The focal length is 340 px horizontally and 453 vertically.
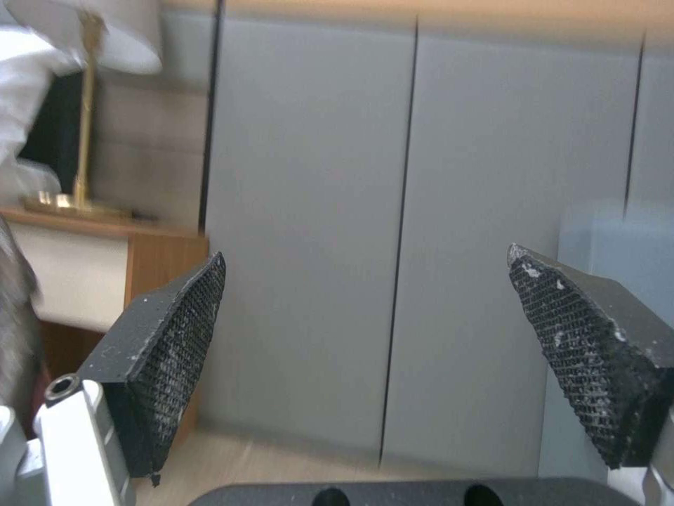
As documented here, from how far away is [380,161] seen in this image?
2.861 ft

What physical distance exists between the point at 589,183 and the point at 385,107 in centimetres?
50.4

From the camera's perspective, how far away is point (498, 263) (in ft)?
2.721

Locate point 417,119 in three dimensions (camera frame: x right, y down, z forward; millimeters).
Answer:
(196, -250, 861)

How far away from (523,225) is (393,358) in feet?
1.302

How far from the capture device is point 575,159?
2.675 ft

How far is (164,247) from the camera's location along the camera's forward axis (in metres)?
0.736

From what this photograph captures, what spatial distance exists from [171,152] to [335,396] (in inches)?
26.06

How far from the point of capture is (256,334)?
2.981 ft

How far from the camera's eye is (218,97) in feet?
3.015

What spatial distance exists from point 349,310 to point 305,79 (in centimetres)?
46.4

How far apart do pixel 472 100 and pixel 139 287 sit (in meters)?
0.813

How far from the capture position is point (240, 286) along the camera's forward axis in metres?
0.914

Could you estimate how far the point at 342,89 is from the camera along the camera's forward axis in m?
0.884

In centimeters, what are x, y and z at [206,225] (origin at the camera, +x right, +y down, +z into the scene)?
(-35.8, -5.4, 92.4)

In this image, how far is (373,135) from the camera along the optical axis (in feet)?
2.869

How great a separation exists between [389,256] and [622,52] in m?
0.654

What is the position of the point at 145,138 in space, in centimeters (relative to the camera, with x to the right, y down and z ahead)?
(-53.6, -23.7, 94.6)
